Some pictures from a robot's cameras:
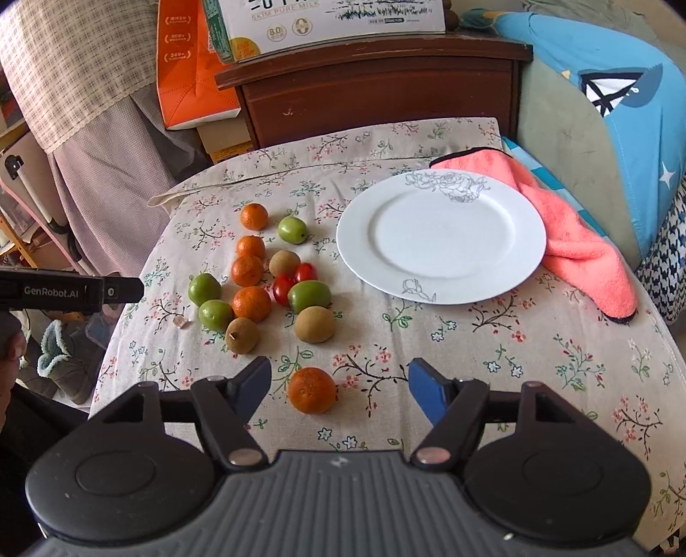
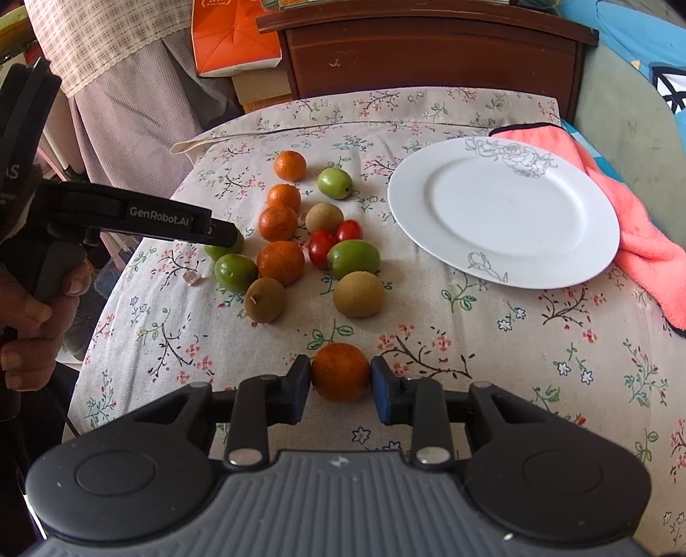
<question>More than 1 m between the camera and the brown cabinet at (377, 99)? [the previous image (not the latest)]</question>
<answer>no</answer>
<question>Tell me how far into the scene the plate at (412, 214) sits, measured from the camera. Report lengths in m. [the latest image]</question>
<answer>approx. 0.234 m</answer>
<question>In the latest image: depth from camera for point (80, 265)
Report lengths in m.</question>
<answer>approx. 0.138 m</answer>
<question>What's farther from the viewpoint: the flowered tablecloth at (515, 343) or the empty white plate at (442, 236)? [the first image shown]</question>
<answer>the empty white plate</answer>
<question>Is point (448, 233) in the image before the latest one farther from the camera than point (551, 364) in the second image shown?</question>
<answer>yes</answer>
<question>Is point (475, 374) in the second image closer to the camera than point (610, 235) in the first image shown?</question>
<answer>yes</answer>
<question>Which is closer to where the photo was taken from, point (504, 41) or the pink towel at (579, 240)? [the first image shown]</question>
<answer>the pink towel at (579, 240)</answer>
